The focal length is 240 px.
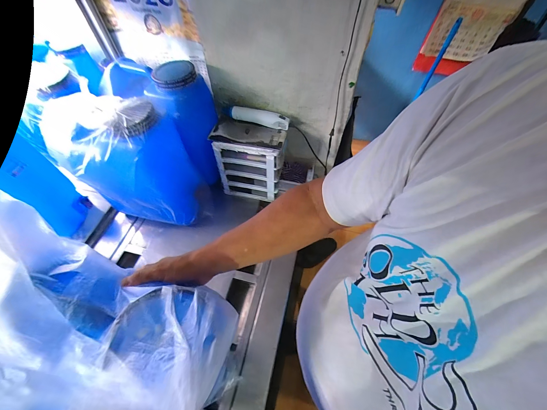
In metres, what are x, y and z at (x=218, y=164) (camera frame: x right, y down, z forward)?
(-0.184, -0.137, 0.800)

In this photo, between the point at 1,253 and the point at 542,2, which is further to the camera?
the point at 542,2

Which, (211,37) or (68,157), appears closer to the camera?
(68,157)

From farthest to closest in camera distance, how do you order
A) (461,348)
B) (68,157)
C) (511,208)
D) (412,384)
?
1. (68,157)
2. (412,384)
3. (461,348)
4. (511,208)

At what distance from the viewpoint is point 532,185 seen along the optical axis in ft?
0.49

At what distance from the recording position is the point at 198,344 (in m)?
0.24

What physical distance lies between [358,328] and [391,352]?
0.04m

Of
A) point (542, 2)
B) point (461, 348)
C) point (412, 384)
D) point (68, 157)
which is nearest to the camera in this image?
point (461, 348)

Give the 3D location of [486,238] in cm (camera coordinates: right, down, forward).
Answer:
(14.7, 2.3, 16.5)

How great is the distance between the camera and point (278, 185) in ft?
2.72

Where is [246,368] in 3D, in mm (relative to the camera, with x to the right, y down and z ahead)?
(-70, 427, 623)

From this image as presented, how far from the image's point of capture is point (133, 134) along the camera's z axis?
52.7 centimetres

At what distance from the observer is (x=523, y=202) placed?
15.2 centimetres

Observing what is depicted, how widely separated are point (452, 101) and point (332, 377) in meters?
0.33

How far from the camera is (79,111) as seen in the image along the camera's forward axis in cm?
53.6

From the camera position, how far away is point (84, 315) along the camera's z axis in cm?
27.8

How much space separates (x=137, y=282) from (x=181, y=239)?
506mm

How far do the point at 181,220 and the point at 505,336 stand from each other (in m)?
0.79

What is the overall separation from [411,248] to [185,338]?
0.24 m

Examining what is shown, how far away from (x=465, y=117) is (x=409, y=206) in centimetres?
8.0

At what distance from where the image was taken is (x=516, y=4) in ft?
3.42

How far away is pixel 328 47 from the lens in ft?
2.73

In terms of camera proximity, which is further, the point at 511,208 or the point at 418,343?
the point at 418,343
